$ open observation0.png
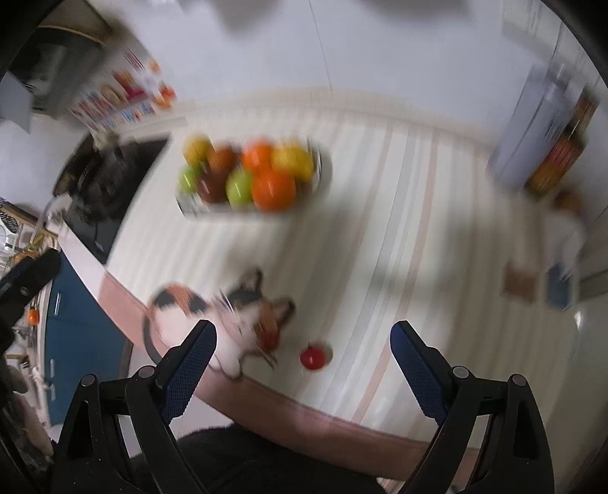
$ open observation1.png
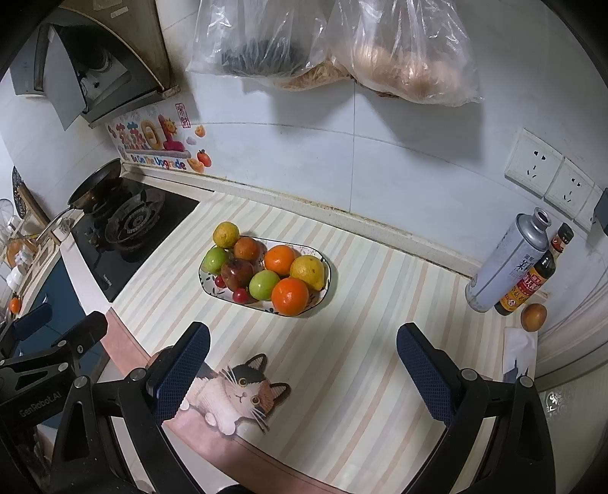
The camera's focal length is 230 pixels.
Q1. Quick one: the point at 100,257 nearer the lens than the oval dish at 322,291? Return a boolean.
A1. false

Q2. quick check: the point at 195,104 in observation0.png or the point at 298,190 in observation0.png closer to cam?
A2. the point at 298,190 in observation0.png

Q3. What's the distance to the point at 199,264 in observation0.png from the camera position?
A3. 0.371 m

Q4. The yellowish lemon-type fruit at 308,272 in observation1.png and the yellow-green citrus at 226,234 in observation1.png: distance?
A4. 0.193 m

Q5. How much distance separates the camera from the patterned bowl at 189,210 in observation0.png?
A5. 0.380 m

